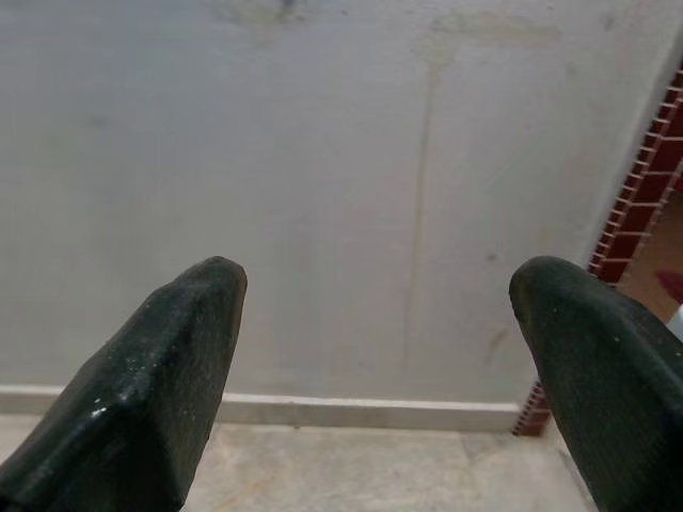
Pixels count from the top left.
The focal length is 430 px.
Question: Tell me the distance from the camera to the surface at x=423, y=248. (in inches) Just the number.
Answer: 28.5

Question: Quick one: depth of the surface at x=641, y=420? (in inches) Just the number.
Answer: 2.4

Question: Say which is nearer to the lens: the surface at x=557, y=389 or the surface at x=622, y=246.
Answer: surface at x=557, y=389

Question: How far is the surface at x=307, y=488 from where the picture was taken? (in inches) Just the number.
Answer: 33.8

